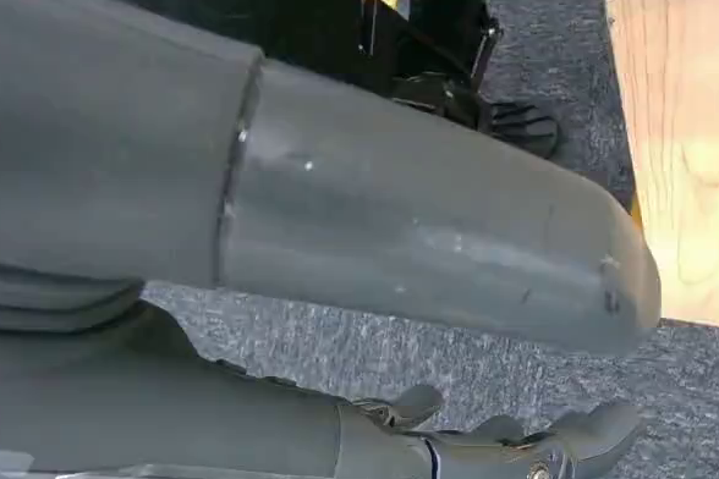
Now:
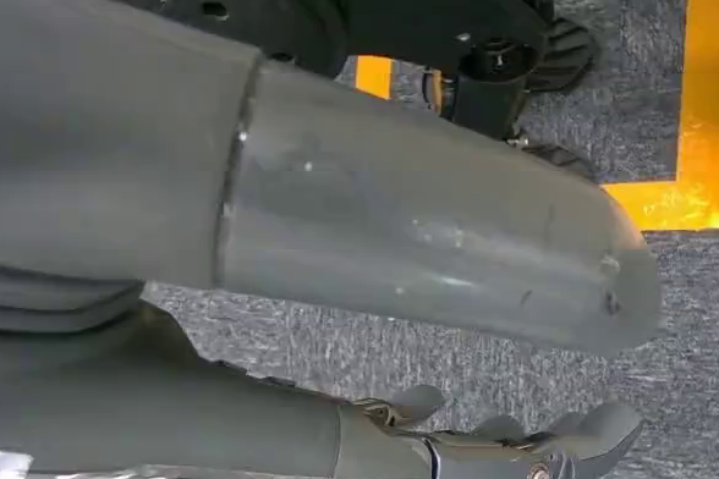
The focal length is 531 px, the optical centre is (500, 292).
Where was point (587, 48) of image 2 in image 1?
[554, 136]
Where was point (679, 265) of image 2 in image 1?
[611, 355]
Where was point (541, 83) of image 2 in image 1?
hidden
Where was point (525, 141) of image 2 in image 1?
hidden
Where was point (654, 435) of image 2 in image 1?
out of view
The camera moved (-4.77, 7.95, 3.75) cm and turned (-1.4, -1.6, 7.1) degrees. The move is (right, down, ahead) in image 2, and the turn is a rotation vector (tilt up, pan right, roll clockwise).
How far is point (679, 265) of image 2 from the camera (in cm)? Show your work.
Match in image 1: (611, 355)
Lens distortion: small
Corrected for the turn = (611, 355) rotated by (1.4, 1.6, -7.1) degrees = (632, 327)
Shift in y = 327 - 265 = 62 px
Pixels from centre = 327 - 292 = 35 px
Depth = (focal length × move down - pixels from centre × move ahead) / shift = (531 × 7.95 - 35 × 3.75) / 62 = (4221.45 - 131.25) / 62 = 4090.2 / 62 = 66.0 cm
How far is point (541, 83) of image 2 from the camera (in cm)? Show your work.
Match in image 1: hidden, so can't triangulate
Depth by eye ≈ 71.2 cm
